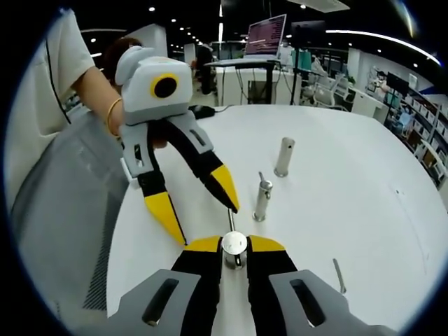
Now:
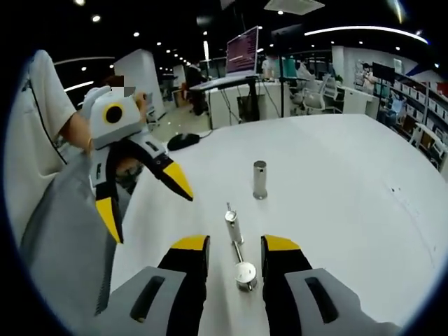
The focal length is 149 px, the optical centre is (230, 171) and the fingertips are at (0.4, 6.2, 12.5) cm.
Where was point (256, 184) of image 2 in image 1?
[280, 160]
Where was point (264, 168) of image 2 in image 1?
[292, 145]
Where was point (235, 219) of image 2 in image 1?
[271, 189]
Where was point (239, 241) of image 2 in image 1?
[263, 217]
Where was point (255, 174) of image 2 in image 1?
[281, 150]
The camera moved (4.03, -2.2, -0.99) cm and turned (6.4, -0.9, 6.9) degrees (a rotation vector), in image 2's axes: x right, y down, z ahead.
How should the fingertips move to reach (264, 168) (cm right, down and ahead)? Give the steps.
In image 1: (292, 145)
Lens distortion: too large to triangulate
Depth by eye ≈ 21.3 cm
Right of the camera = (x - centre x) * depth / focal length = (264 - 230) * 21.3 / 149 = 4.9 cm
Down from the camera = (y - centre y) * depth / focal length = (168 - 171) * 21.3 / 149 = -0.4 cm
From the fingertips = (right, down, depth) - fingertips = (4.9, -0.4, 21.3) - (0.4, 6.2, 12.5) = (4.5, -6.6, 8.8) cm
Between the fingers? no
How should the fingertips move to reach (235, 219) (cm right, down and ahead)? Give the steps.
In image 1: (271, 189)
Lens distortion: small
With the camera's turn undone = (271, 189) rotated by (-6.4, 0.9, -6.9) degrees = (277, 201)
Shift in x = 277 - 235 = 42 px
Pixels from centre = 277 - 230 = 47 px
Depth = (focal length * move right - pixels from centre * move ahead) / shift = (149 * 4.03 - 47 * (-0.99)) / 42 = (600.47 - (-46.53)) / 42 = 647 / 42 = 15.4 cm
Right of the camera ≈ 0.5 cm
Down from the camera ≈ 5.2 cm
From the fingertips = (right, down, depth) - fingertips = (0.5, 5.2, 15.4) - (0.4, 6.2, 12.5) = (0.1, -1.0, 2.9) cm
Between the fingers? no
